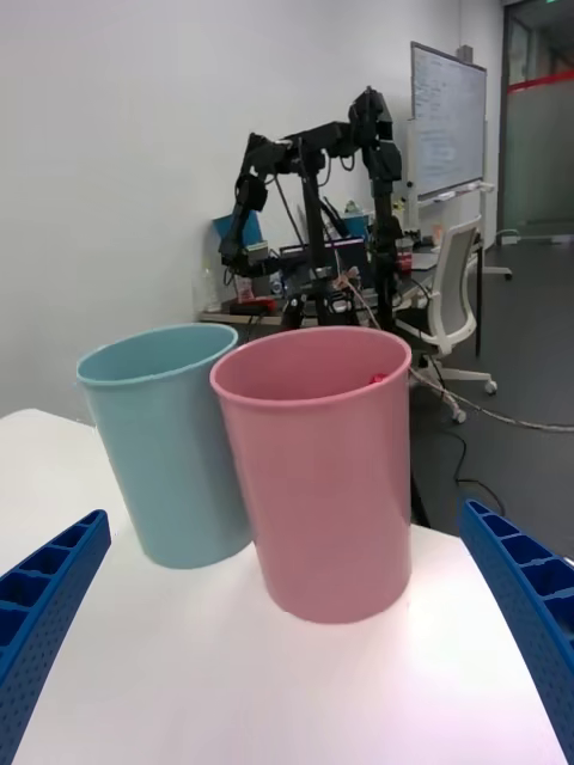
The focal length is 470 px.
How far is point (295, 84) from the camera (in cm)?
237.2
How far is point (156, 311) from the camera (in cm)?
184.5
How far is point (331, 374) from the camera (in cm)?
46.4
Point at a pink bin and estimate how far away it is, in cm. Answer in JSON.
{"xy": [324, 478], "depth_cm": 33.8}
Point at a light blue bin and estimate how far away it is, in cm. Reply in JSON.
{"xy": [168, 442], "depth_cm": 42.7}
